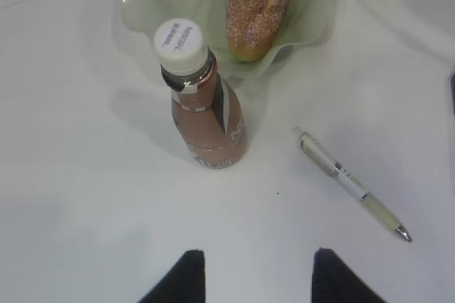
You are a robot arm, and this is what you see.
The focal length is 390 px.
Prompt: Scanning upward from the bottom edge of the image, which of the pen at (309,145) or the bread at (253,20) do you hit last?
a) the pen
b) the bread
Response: b

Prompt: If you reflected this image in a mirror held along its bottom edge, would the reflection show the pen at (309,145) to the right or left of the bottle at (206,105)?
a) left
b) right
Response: b

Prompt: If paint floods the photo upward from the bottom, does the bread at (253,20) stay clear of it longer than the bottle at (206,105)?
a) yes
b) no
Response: a

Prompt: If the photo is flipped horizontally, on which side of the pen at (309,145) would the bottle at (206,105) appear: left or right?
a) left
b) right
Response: b

